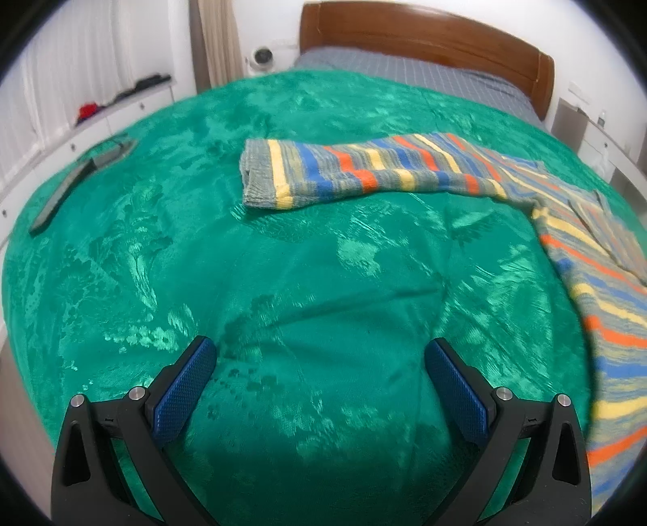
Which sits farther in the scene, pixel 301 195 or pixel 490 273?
pixel 301 195

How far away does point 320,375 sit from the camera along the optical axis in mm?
91

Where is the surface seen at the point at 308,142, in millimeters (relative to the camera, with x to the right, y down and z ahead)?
(-12, -120, 215)

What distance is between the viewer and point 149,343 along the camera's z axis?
91mm

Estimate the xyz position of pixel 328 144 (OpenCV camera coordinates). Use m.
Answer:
(0.007, -0.115, 0.211)

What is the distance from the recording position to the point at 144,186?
17.0cm

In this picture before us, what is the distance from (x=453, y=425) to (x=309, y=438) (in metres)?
0.06

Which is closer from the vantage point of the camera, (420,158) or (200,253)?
(200,253)

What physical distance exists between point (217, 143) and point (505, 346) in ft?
0.95

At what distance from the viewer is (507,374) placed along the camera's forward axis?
8.2 centimetres

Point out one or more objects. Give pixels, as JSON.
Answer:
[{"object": "striped sweater", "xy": [599, 283]}]

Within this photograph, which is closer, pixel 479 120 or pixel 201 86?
pixel 479 120

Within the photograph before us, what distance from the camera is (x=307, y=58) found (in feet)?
3.45

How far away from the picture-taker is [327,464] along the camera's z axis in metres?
0.07

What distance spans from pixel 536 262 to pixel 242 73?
2.15 m

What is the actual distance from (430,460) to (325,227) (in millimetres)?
125

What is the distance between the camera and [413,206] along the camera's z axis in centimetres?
14.9

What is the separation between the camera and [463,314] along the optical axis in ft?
0.34
